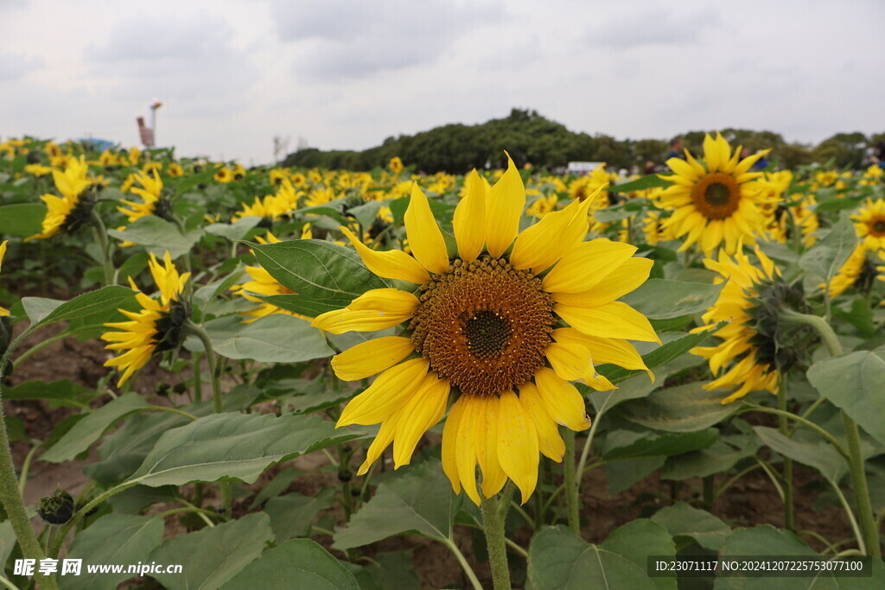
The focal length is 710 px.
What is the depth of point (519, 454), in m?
0.366
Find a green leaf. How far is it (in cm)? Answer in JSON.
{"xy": [234, 447], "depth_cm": 43.6}
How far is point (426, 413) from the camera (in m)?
0.384
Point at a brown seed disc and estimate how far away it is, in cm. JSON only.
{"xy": [483, 326], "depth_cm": 39.1}
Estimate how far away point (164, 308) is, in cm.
62.1
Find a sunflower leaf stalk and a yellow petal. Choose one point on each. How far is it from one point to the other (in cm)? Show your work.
Sunflower leaf stalk: at (849, 436), depth: about 51.3 cm
Yellow petal: at (469, 444), depth: about 37.5 cm
Gap in the image plane: about 28.0 cm
Depth gap = 51.3 - 37.5 = 13.8 cm
Straight-line distance = sqrt(gap in the image plane^2 + depth gap^2) = sqrt(28.0^2 + 13.8^2) = 31.2 cm
